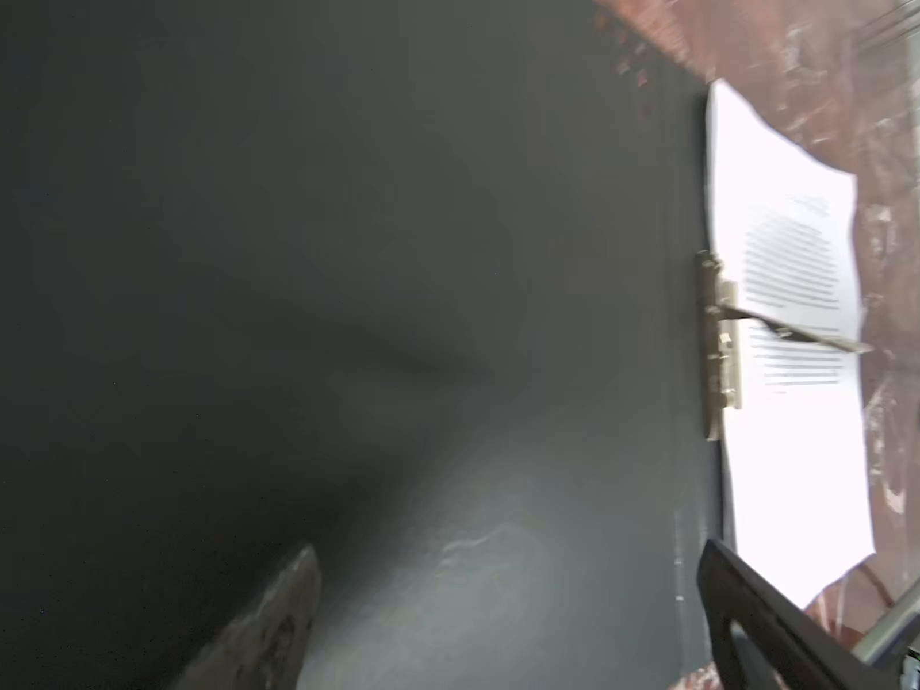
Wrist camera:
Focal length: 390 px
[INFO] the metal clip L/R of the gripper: right
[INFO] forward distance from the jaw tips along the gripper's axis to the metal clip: 14.2 cm
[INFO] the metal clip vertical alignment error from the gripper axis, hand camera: 0.4 cm up
